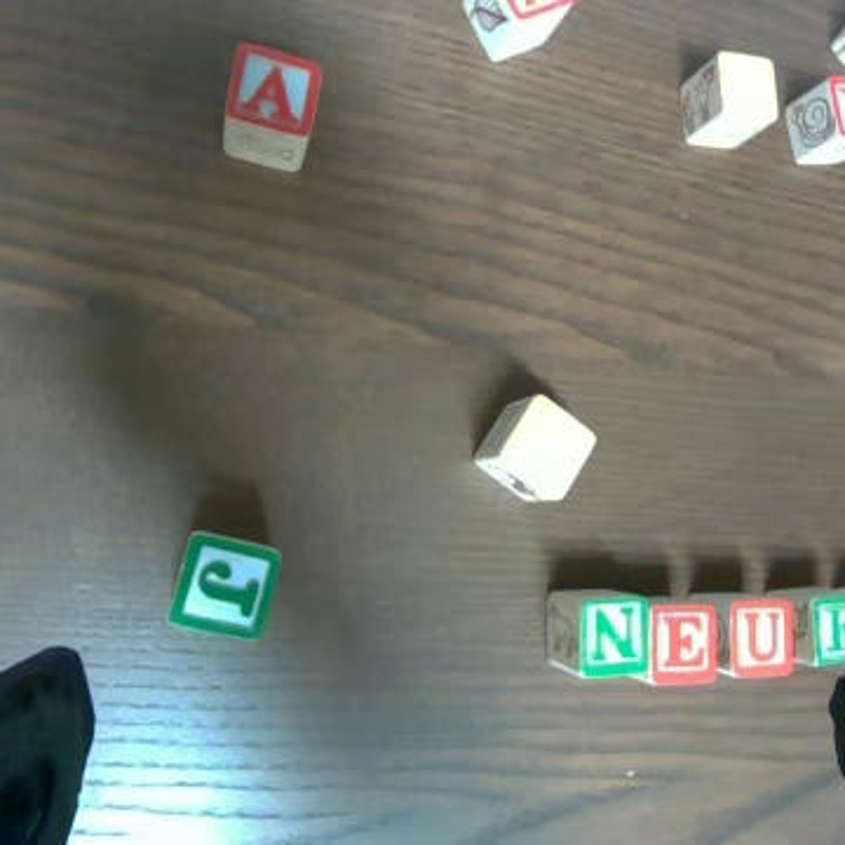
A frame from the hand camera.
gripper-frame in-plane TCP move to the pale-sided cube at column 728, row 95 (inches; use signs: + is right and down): (4.7, -2.2)
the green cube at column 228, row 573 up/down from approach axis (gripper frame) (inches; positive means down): 3.2
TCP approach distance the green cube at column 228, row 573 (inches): 5.1
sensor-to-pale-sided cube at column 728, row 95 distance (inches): 13.1
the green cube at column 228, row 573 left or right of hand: left
